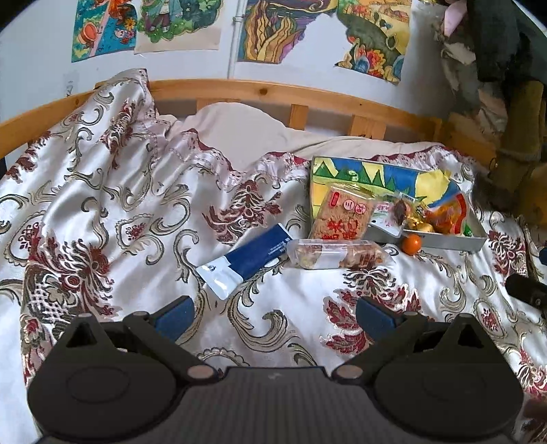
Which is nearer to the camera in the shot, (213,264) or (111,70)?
(213,264)

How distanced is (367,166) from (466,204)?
280mm

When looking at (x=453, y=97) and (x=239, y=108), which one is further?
(x=453, y=97)

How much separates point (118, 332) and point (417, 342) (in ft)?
0.359

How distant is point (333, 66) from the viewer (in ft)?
2.028

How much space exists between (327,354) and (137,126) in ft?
1.711

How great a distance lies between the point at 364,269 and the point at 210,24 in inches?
28.47

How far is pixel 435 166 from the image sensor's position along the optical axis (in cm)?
57.5

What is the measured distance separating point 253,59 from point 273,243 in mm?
567

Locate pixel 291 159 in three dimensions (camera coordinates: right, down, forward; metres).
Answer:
(0.033, -0.173, 0.543)

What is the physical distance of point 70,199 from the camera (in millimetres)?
215

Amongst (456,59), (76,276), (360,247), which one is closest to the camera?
(76,276)

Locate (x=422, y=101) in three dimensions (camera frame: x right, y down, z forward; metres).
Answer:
(0.514, -0.481, 0.690)

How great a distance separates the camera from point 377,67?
622 millimetres

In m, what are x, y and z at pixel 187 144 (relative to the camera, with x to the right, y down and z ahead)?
(-0.174, -0.184, 0.456)

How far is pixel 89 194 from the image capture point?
24.6 cm

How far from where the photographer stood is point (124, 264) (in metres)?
0.251

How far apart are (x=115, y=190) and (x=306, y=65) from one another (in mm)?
613

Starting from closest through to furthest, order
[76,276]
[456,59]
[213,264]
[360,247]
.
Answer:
[76,276] < [213,264] < [360,247] < [456,59]

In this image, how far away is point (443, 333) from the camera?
7.4 cm

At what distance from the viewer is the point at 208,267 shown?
0.270 meters

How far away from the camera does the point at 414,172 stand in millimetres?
547

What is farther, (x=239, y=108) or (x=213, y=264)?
(x=239, y=108)
